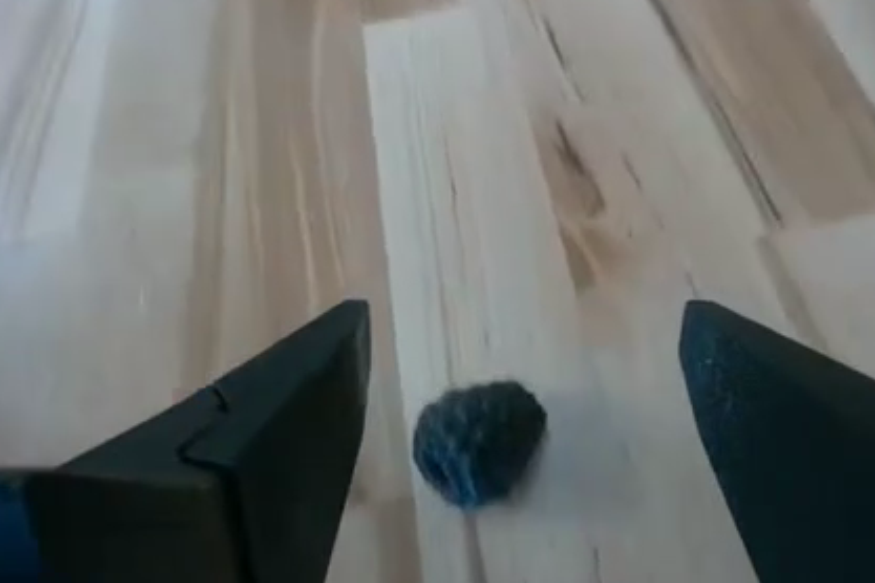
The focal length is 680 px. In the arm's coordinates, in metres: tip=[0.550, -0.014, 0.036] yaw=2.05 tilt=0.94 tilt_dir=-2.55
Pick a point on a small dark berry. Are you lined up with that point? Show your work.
Small dark berry: pixel (479, 443)
Spot straight below the gripper: (559, 418)
Error right in the picture ~ -0.014 m
Error up in the picture ~ -0.010 m
Picture right, in the arm's axes = (cos(yaw), sin(yaw)) = (cos(2.05), sin(2.05)) = (-0.461, 0.887)
Picture up, in the arm's axes = (-sin(yaw), cos(yaw)) = (-0.887, -0.461)
Move = error right * picture right + error up * picture up = -0.014 * (-0.461, 0.887) + (-0.010) * (-0.887, -0.461) = (0.015, -0.008) m
Goal = tip + move = (0.550, -0.014) + (0.015, -0.008) = (0.565, -0.022) m
Length of the move = sqrt(0.015**2 + (-0.008)**2) = 0.017 m
Lined up (within 0.02 m)? 0.017 < 0.02, so yes
